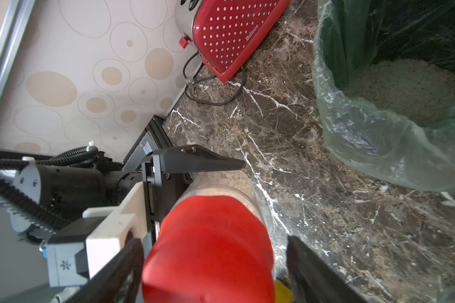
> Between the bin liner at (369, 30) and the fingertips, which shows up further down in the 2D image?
the fingertips
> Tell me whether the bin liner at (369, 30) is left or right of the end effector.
right
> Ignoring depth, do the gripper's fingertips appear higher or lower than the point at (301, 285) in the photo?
higher
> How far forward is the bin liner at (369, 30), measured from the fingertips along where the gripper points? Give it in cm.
22.9
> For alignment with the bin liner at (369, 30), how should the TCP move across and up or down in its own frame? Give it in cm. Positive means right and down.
21.9, -12.0
